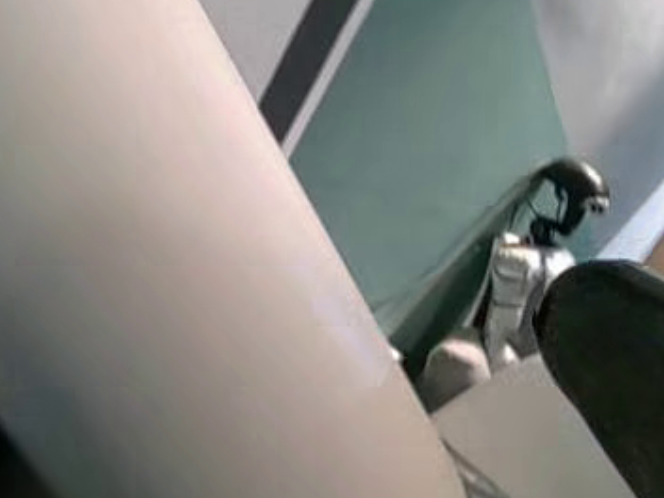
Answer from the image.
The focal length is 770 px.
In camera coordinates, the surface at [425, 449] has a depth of 79mm.
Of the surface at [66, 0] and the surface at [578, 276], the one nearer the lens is the surface at [66, 0].
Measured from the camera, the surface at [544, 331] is 107mm away.
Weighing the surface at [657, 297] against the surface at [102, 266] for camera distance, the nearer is the surface at [102, 266].
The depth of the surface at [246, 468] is 63mm.
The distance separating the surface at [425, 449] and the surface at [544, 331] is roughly 34mm.
